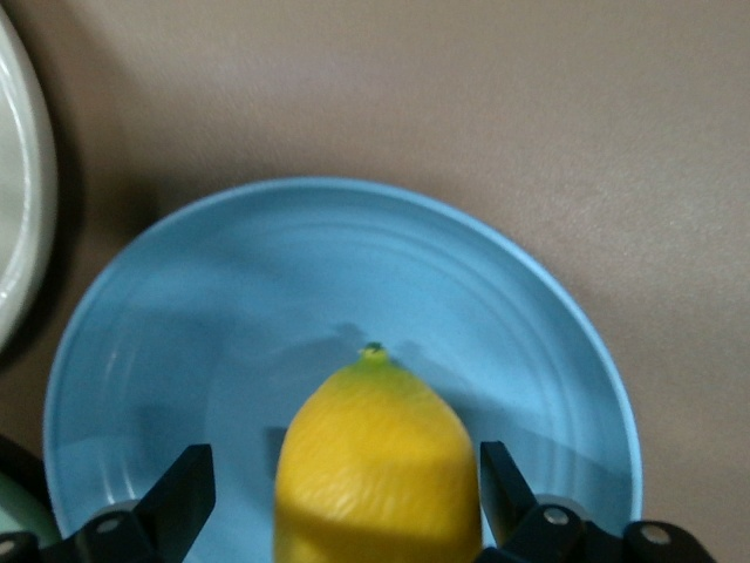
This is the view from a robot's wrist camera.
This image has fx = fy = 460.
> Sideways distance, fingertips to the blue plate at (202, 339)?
That's 0.056 meters to the left.
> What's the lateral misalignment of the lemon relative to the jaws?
About 0.010 meters to the right, I think.
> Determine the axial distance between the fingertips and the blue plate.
I'd say 0.013 meters.
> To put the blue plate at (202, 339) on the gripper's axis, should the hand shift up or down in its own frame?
Move up.
